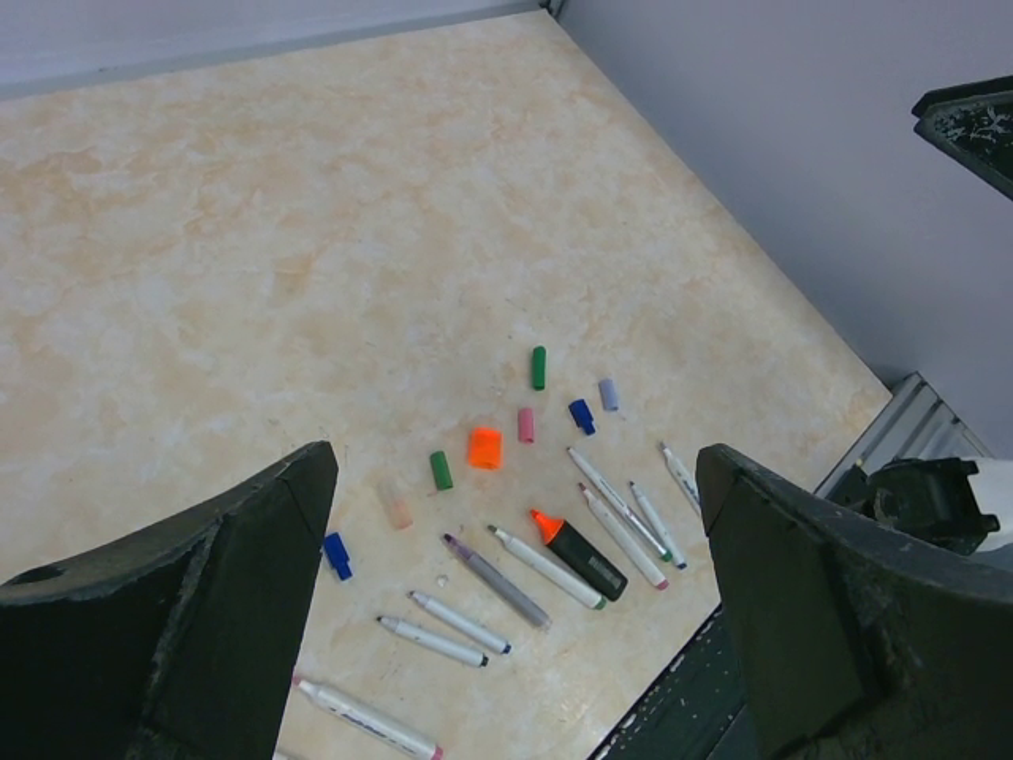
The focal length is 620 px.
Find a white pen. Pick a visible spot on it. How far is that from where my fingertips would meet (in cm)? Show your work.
Where the fingertips would meet: pixel (518, 460), depth ~ 14.9 cm
White pen: pixel (477, 632), depth ~ 45.1 cm
Forward = object depth - fingertip depth = 45.1 - 14.9 = 30.2 cm
Right of the fingertips ~ -2.8 cm
Down from the fingertips ~ 16.5 cm
Total distance = sqrt(forward**2 + right**2 + down**2) = sqrt(30.2**2 + (-2.8)**2 + 16.5**2) = 34.5 cm
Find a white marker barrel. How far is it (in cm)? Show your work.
Location: (399, 626)
Opposite edges: (378, 619), (487, 663)
Size in pixels = sqrt((487 - 378)**2 + (663 - 619)**2) = 118 px
True size ~ 8.4 cm
Distance = focal length * true size / size in pixels = 620 * 8.4 / 118 = 44.1 cm
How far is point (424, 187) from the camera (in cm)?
63.9
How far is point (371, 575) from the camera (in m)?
0.45
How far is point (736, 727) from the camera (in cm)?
48.9
